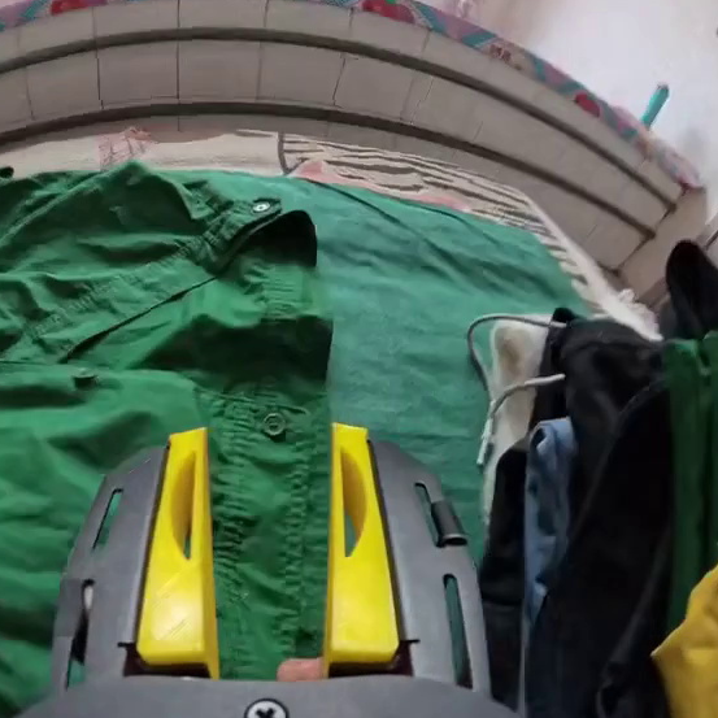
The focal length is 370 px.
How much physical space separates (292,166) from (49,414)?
608 millimetres

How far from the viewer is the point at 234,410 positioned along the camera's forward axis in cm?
29.8

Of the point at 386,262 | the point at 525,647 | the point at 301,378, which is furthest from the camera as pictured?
the point at 386,262

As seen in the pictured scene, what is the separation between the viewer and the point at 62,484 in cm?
20.4

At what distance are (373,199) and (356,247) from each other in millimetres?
147

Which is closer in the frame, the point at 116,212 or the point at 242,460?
the point at 242,460

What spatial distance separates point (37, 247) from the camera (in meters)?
0.358

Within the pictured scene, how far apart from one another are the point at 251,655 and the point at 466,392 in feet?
1.083

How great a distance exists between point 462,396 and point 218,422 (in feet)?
0.840

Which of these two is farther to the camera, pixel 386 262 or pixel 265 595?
pixel 386 262

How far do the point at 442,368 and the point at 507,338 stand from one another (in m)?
0.078

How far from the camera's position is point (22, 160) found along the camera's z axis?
0.558m

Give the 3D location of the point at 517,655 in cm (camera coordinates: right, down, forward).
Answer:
(13.8, 21.4, 21.3)

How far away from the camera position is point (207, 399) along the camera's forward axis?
29.3 centimetres

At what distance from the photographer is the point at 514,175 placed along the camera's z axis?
165.0 cm

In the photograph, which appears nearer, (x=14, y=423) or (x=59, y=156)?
(x=14, y=423)

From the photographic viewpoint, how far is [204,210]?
444 mm

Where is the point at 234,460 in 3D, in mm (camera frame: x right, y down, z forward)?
(-99, 79, 271)

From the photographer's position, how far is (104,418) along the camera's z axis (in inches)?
9.31

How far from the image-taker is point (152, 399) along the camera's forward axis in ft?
0.827

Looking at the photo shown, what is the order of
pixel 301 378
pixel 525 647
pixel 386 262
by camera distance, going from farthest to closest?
pixel 386 262 > pixel 301 378 > pixel 525 647

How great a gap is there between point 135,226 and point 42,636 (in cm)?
47.0

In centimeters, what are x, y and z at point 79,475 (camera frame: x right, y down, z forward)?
(-21.1, 8.0, 21.3)
